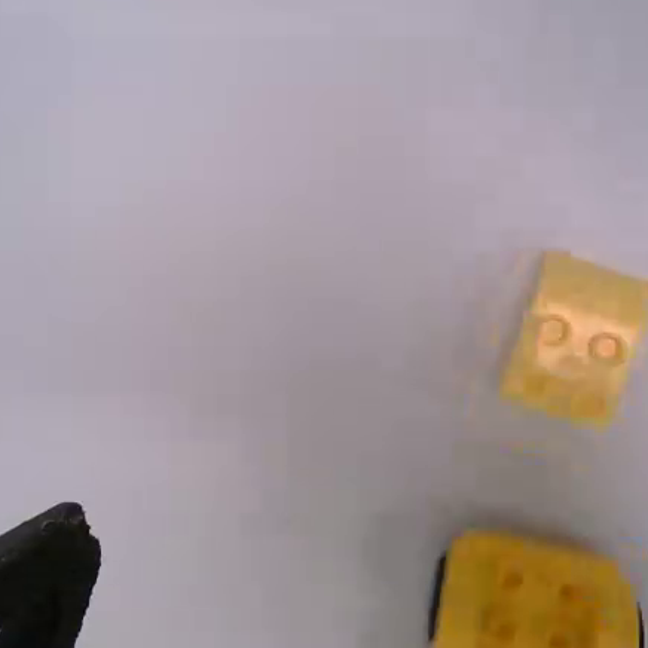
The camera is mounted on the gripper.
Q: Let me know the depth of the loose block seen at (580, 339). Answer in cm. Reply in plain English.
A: The distance between the lens and the loose block seen at (580, 339) is 15.1 centimetres.
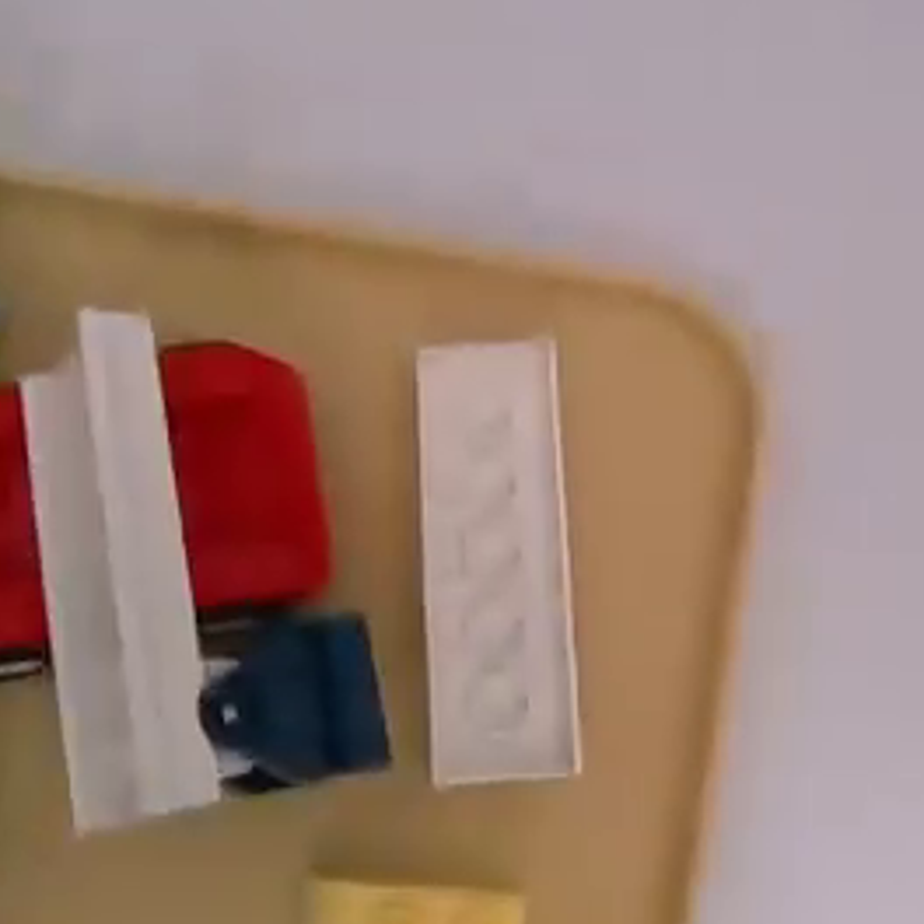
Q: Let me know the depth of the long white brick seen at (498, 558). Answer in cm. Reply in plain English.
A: The distance between the lens and the long white brick seen at (498, 558) is 30.2 centimetres.
